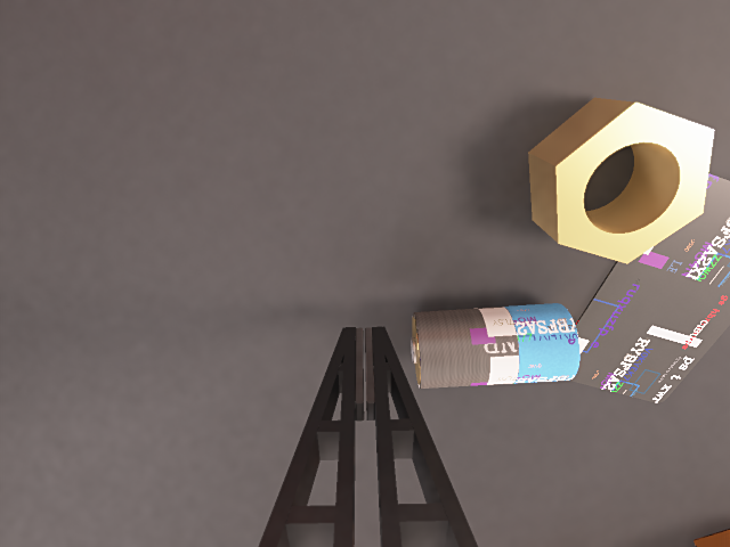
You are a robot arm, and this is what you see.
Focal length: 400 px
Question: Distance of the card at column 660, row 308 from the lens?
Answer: 15 cm

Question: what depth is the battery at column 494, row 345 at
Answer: 13 cm

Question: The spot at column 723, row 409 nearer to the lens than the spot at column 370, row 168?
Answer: No

